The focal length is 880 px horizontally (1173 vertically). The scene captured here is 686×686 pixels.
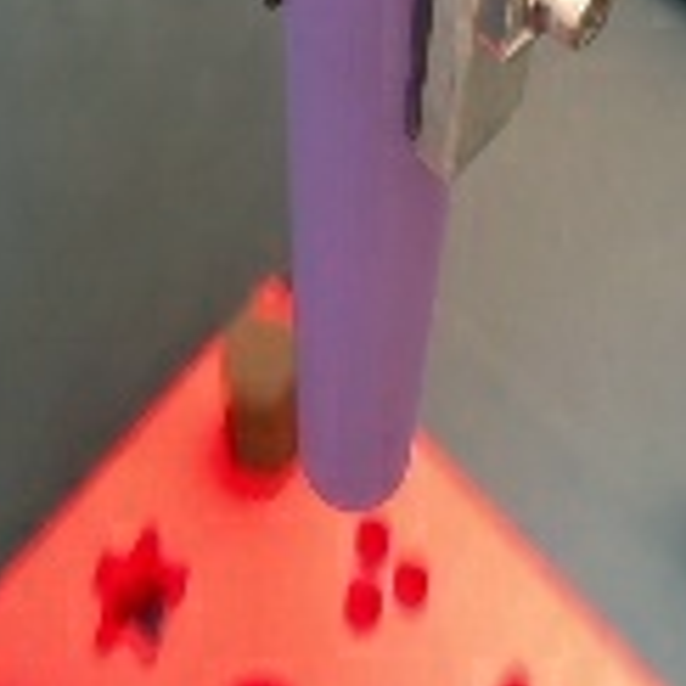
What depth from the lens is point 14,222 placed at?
0.380 meters

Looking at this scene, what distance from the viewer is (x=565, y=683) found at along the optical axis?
1.127 feet

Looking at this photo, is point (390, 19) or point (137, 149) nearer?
point (390, 19)

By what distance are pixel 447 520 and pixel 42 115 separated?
21.8 cm

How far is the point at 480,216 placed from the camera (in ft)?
1.614

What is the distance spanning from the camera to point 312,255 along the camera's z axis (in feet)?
0.576

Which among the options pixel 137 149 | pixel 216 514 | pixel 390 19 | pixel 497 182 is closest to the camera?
pixel 390 19

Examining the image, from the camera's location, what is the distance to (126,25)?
15.72 inches

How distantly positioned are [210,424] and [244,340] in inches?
2.10

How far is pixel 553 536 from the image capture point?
16.53 inches

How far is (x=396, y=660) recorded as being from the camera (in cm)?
34.6

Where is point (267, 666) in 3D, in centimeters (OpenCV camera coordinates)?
(-2.9, 9.1, 34.3)

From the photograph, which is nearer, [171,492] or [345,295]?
[345,295]

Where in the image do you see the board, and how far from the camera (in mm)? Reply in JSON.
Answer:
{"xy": [182, 671], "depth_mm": 342}

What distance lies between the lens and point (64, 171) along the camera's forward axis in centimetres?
39.0

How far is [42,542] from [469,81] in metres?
0.288

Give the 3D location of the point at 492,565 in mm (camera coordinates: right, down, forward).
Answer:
(59, 65, 361)

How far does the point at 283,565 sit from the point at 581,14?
0.270m
